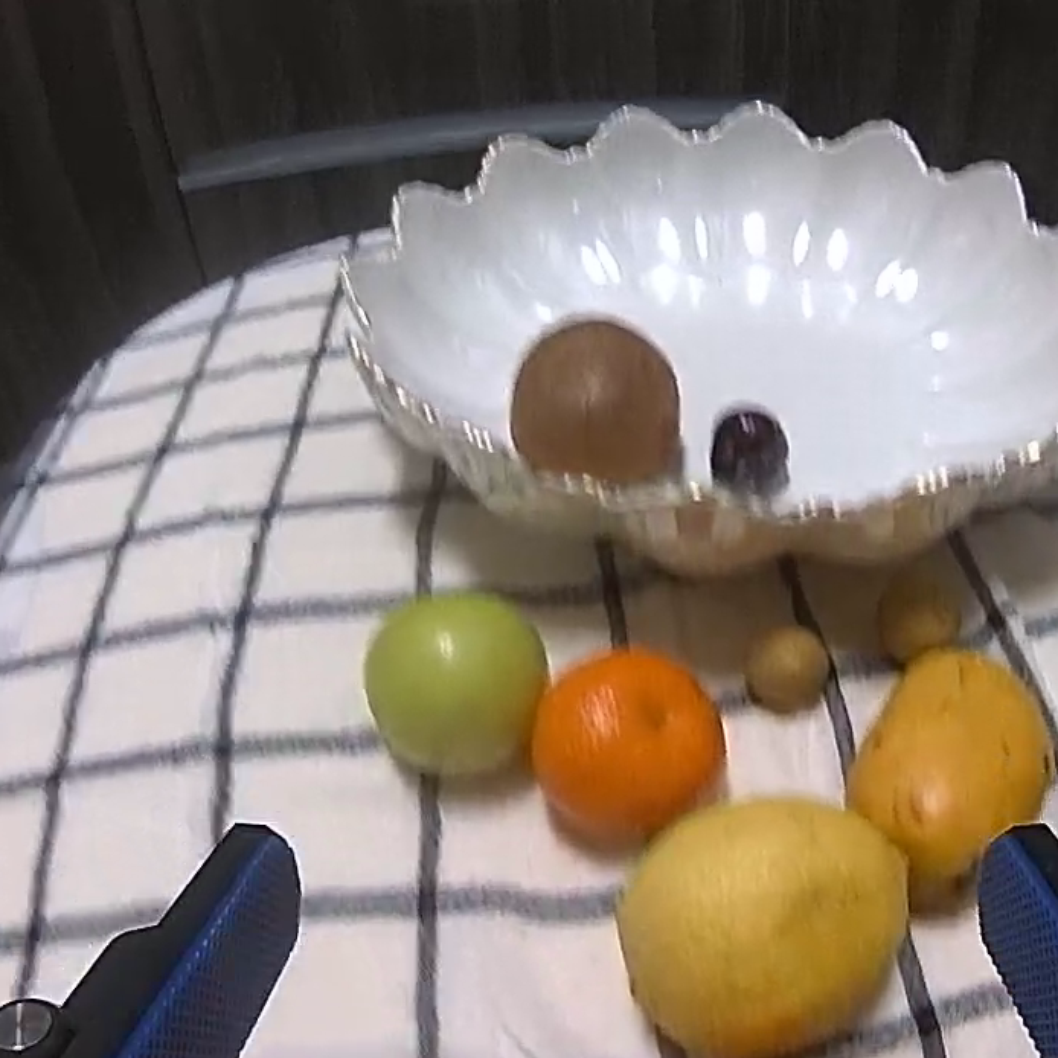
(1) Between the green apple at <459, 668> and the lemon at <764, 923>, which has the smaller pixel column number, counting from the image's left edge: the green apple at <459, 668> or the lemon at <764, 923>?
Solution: the green apple
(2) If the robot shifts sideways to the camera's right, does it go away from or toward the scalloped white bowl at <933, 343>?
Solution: toward
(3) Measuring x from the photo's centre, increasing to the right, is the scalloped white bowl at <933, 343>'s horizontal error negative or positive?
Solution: positive
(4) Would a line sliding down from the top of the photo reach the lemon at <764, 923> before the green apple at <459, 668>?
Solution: no
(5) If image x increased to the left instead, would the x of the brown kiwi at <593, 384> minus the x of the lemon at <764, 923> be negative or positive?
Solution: positive
